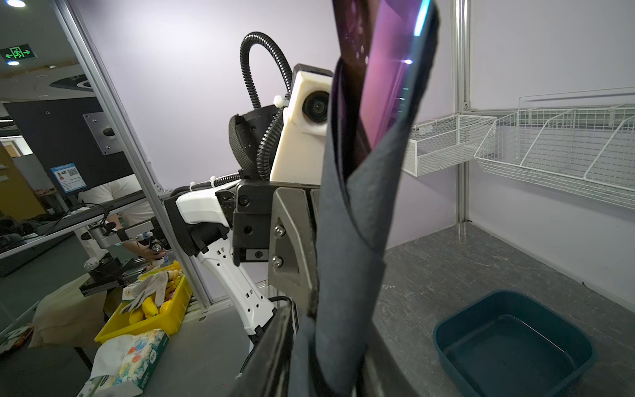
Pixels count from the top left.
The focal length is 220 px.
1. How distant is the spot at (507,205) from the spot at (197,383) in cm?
About 101.0 cm, straight-line.
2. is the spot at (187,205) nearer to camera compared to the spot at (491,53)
Yes
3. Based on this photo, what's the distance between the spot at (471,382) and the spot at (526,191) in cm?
It comes to 52.4 cm.
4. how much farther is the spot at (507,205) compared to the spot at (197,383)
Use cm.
The spot at (507,205) is 18.6 cm farther back.
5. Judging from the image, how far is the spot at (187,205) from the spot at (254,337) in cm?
Around 29.0 cm, point to point.
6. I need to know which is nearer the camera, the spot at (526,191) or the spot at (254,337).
The closer one is the spot at (254,337).
